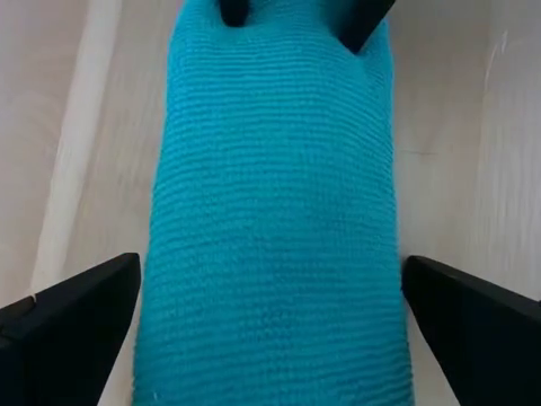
<question>By how much does the camera's distance to the point at x=67, y=166 exceed its distance to the point at x=253, y=94, in centimetres?</question>
<answer>3.1 cm</answer>
<question>When you look at this photo, can you tell me which of the two, the point at x=14, y=87 or the point at x=291, y=44, is positioned farther away from the camera that took it?</question>
<answer>the point at x=14, y=87</answer>
<question>Estimate how far from the lens the point at x=7, y=144 is. Measure in centimetres.</question>
<answer>13.1 cm</answer>
<question>Distance of the point at x=151, y=188 from the lens, in centimetres?</question>
<answer>12.3 cm</answer>
<question>I want to know how far the point at x=382, y=67 is from the camera. Measure in centimetres.</question>
<answer>11.2 cm</answer>
